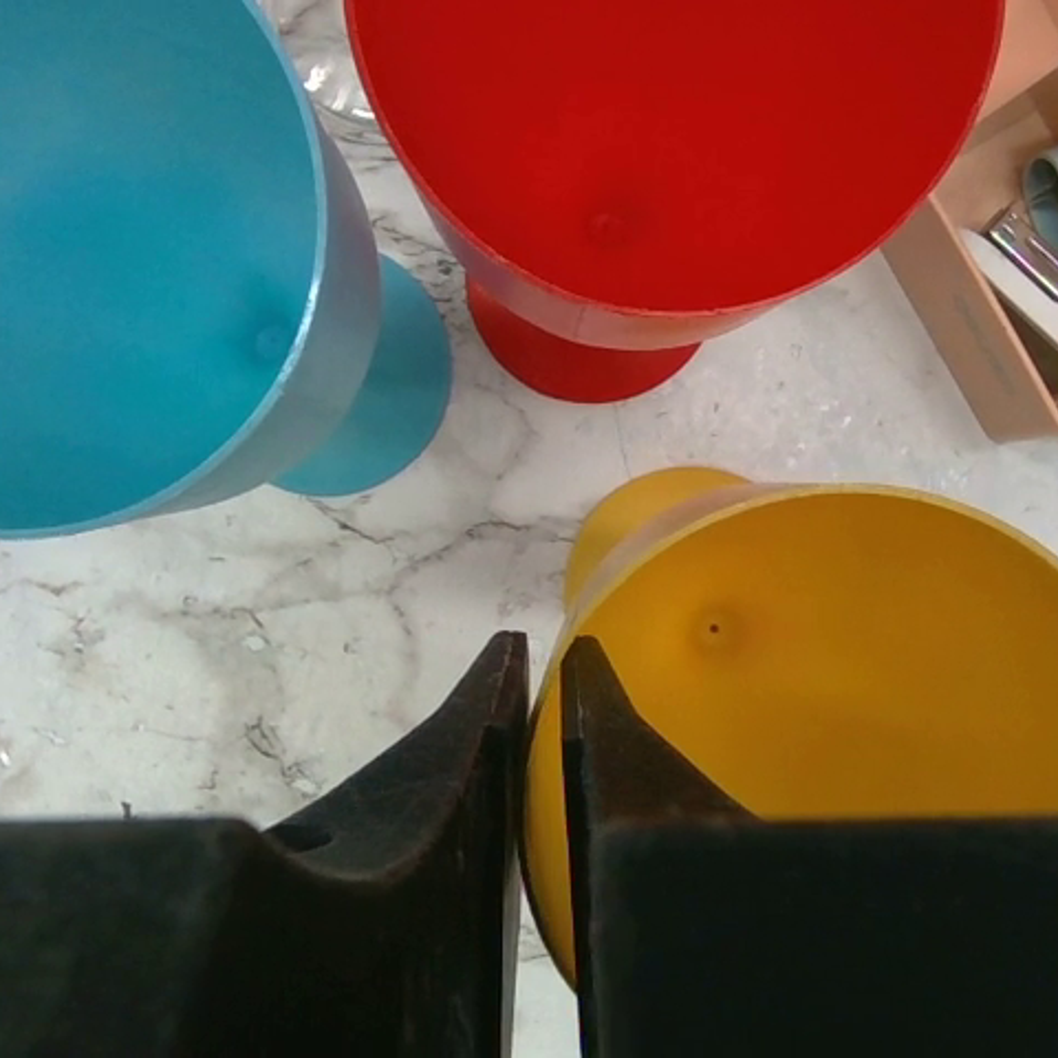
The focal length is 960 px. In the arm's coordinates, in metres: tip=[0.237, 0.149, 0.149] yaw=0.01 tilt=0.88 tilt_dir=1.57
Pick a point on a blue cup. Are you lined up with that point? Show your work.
Blue cup: pixel (31, 281)
Going straight down, the gripper lands at: (563, 600)
Offset right in the picture ≈ -0.096 m
Offset up in the picture ≈ 0.067 m
Picture right, in the arm's axes = (cos(yaw), sin(yaw)) = (cos(0.01), sin(0.01)) = (1.000, 0.010)
Picture up, in the arm's axes = (-sin(yaw), cos(yaw)) = (-0.010, 1.000)
Move = offset right · picture right + offset up · picture up = -0.096 · (1.000, 0.010) + 0.067 · (-0.010, 1.000) = (-0.097, 0.066) m
Goal = tip + move = (0.237, 0.149) + (-0.097, 0.066) = (0.140, 0.215) m
Length of the move = √((-0.097)² + 0.066²) = 0.117 m
Lined up (within 0.02 m)? 0.117 ≥ 0.02, so no
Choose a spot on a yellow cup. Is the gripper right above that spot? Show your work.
Yellow cup: pixel (869, 651)
Going straight down, the gripper lands at: (563, 600)
Offset right in the picture ≈ 0.056 m
Offset up in the picture ≈ -0.003 m
Picture right, in the arm's axes = (cos(yaw), sin(yaw)) = (cos(0.01), sin(0.01)) = (1.000, 0.010)
Picture up, in the arm's axes = (-sin(yaw), cos(yaw)) = (-0.010, 1.000)
Move = offset right · picture right + offset up · picture up = 0.056 · (1.000, 0.010) + (-0.003) · (-0.010, 1.000) = (0.056, -0.002) m
Goal = tip + move = (0.237, 0.149) + (0.056, -0.002) = (0.293, 0.147) m
Length of the move = √(0.056² + (-0.002)²) = 0.056 m
Lined up (within 0.02 m)? 0.056 ≥ 0.02, so no
